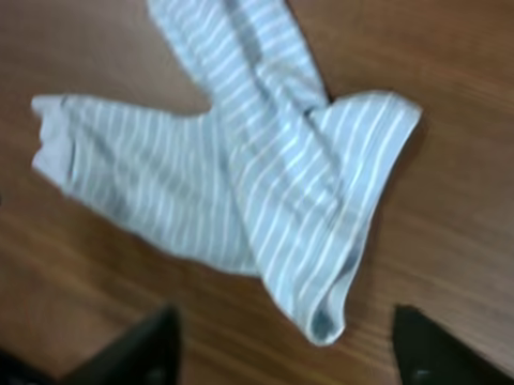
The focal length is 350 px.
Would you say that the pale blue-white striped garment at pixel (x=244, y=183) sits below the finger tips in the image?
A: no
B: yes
A
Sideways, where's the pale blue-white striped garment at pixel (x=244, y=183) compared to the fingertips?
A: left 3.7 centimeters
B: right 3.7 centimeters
A
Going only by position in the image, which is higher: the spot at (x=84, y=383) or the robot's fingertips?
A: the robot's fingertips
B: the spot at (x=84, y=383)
A
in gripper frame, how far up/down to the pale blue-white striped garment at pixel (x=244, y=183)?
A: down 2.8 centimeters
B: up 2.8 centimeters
A
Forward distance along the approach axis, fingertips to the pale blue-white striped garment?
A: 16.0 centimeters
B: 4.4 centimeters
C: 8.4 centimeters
A
